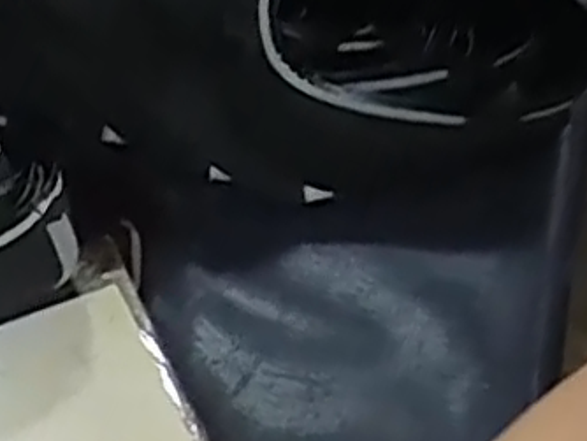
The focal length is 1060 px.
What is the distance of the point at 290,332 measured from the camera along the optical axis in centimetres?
51.7

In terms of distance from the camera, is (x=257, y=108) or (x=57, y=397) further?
(x=257, y=108)

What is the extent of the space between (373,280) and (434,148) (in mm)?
79

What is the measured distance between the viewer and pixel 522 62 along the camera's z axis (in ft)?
1.979

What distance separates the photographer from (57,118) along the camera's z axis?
598 mm

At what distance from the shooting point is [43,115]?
1.945ft

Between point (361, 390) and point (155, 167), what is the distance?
0.601ft

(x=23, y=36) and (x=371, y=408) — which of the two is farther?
(x=23, y=36)

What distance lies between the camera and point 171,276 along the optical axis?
22.02 inches

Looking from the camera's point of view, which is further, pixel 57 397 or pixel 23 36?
pixel 23 36

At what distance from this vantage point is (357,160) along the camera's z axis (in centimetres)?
56.7

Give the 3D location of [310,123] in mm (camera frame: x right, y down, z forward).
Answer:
(8, -50, 560)

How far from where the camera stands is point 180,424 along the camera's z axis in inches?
18.47

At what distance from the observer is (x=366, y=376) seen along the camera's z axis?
19.25 inches

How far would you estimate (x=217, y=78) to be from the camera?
1.843 ft

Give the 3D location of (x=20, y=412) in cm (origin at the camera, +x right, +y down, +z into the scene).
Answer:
(-12.7, 8.9, 47.9)

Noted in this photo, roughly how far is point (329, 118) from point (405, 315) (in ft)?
0.369

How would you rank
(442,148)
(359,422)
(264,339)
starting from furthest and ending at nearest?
(442,148), (264,339), (359,422)

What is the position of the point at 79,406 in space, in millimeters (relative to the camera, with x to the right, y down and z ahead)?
(-99, 86, 478)

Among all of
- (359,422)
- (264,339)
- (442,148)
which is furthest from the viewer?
(442,148)

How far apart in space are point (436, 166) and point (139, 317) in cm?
18.1

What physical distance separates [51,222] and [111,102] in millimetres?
108

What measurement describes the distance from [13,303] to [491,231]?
0.294m
